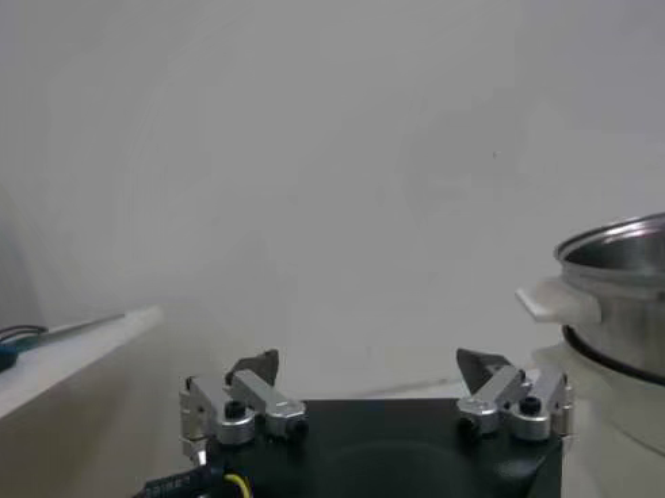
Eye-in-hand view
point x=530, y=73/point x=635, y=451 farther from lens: point x=530, y=73
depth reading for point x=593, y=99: 23 inches
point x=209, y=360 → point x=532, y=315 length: 21 inches
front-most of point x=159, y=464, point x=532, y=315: point x=532, y=315
